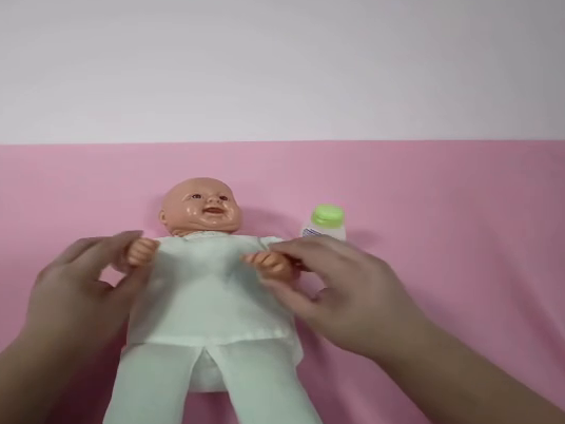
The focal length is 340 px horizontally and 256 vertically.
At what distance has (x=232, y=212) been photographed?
45.2cm

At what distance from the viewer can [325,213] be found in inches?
19.08

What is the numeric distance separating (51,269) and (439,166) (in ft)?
2.980

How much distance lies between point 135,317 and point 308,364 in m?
0.182

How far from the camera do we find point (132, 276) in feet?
1.051

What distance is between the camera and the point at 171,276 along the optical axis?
38.5 centimetres

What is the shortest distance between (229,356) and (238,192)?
42.0cm

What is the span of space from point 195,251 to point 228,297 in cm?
7.8

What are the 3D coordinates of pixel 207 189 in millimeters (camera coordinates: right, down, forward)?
(-102, -39, 457)

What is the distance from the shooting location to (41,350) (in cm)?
25.2

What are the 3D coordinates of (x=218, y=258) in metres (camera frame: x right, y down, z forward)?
(-0.076, 0.071, 0.405)

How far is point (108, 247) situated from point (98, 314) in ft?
0.231

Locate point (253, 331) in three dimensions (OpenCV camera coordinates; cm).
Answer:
(-3.1, 14.3, 34.6)

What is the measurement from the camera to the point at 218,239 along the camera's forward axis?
1.411ft

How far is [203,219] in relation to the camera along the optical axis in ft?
1.387

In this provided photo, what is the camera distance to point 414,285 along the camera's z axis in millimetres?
512

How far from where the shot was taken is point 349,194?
0.738 metres
